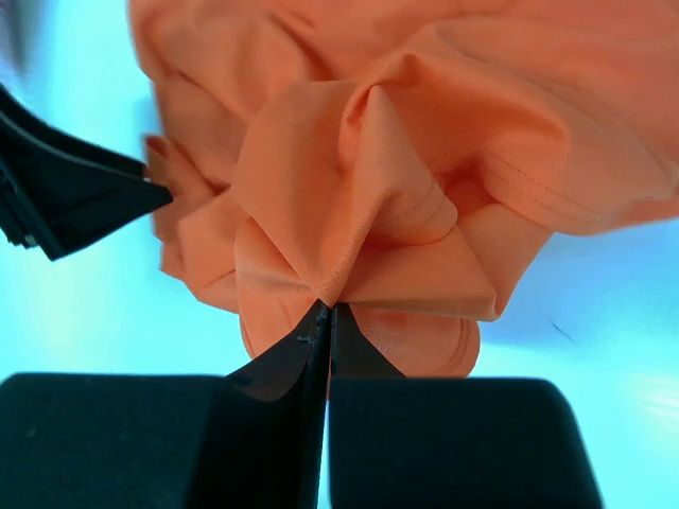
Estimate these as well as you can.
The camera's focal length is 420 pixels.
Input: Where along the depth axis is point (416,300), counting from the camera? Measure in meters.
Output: The estimated depth of point (416,300) from the camera is 0.149 m.
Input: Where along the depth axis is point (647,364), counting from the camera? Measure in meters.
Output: The estimated depth of point (647,364) from the camera is 0.250 m.
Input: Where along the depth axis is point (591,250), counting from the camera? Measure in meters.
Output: The estimated depth of point (591,250) from the camera is 0.254 m.
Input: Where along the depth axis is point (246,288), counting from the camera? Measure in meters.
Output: The estimated depth of point (246,288) from the camera is 0.172 m.
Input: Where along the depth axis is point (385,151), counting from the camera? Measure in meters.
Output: The estimated depth of point (385,151) from the camera is 0.147 m.
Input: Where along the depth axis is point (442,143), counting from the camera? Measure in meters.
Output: The estimated depth of point (442,143) from the camera is 0.214 m.
